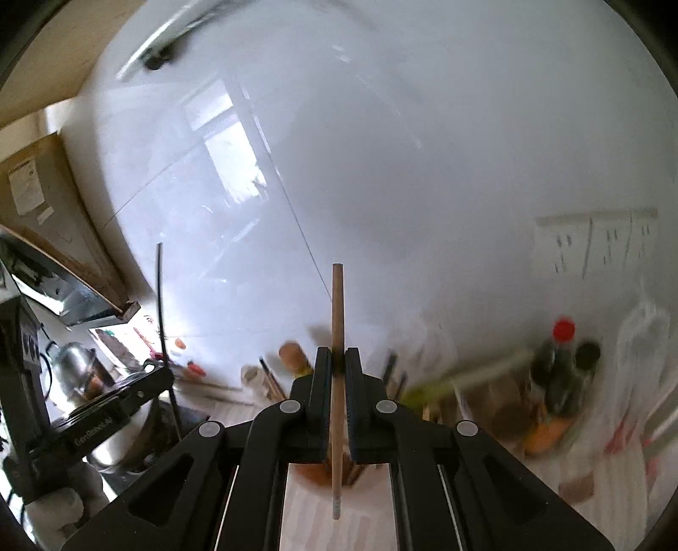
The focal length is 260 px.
- Estimate the depth separation of the spot at pixel (176, 234) relative to the spot at pixel (198, 162).
- 0.065 metres
- Which lies at a shorter distance from the camera: the spot at pixel (473, 367) or the spot at pixel (540, 145)?
- the spot at pixel (540, 145)
- Depth ordering question: the spot at pixel (537, 234) in front of the spot at pixel (549, 177) relative to the camera?
- no
- How far off is the spot at pixel (549, 177) from the spot at pixel (540, 145)?
- 0.035 metres
- camera to the spot at pixel (385, 434) distance pls
- 0.070 metres
